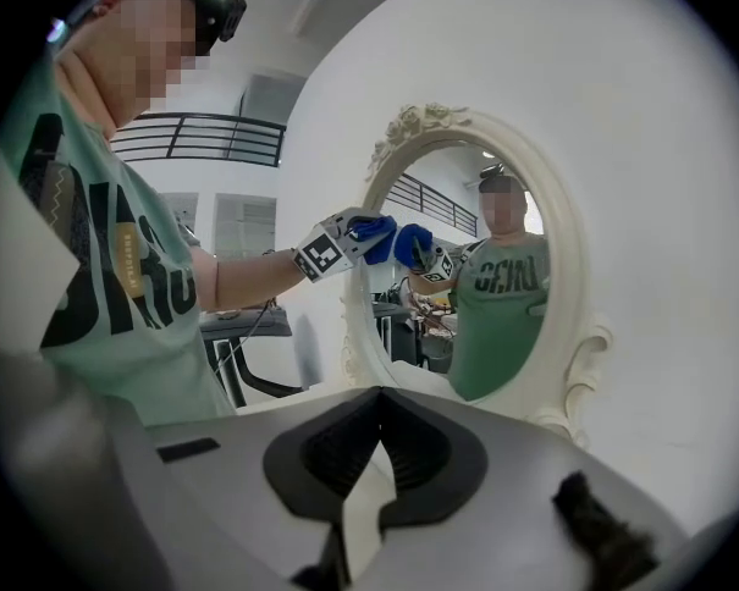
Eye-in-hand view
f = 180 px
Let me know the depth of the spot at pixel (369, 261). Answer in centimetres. Roughly 39.4 centimetres.
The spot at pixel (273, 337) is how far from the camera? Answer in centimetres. Roughly 80.1 centimetres.
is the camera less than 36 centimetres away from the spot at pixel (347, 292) No.
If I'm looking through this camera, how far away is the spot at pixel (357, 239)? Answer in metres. Roughly 0.359 metres.
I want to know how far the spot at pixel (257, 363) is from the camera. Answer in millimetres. Roughly 721 millimetres.
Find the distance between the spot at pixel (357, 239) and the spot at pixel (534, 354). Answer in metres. Roughly 0.348 metres.
